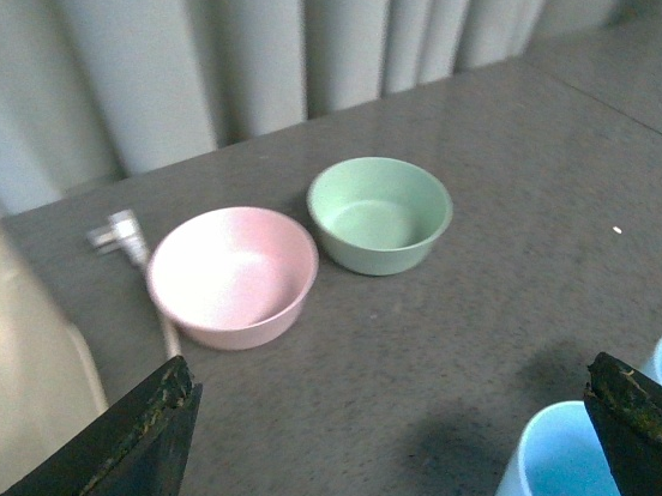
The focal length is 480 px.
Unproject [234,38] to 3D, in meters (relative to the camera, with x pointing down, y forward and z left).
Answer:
(-0.202, 0.468, 0.093)

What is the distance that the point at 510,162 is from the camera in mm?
518

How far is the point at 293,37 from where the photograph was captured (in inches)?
18.40

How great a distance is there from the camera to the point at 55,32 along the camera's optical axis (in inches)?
15.86

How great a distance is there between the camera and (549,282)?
1.319 ft

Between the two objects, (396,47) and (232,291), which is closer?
(232,291)

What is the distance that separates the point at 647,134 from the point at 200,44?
20.55 inches

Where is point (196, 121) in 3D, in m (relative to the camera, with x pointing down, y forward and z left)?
(-0.125, 0.479, 0.134)

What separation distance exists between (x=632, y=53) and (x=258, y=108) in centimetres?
60.4

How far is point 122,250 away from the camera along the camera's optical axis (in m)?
0.407

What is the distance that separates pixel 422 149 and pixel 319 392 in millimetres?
309

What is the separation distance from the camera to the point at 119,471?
71 millimetres

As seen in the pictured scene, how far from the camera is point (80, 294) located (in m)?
0.374

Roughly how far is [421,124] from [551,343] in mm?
306

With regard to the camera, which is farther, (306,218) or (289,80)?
(289,80)

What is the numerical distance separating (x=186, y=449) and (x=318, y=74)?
0.504m

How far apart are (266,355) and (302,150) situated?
0.255m

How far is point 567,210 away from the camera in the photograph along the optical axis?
46.7 cm

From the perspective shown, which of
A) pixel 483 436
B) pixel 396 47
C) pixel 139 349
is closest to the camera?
pixel 483 436

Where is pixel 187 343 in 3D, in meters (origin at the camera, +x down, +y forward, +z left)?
(0.069, 0.347, 0.104)

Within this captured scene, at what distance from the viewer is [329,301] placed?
0.378 m

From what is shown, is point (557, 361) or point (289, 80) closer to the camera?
point (557, 361)

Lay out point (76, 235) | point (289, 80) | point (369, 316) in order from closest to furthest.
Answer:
1. point (369, 316)
2. point (76, 235)
3. point (289, 80)
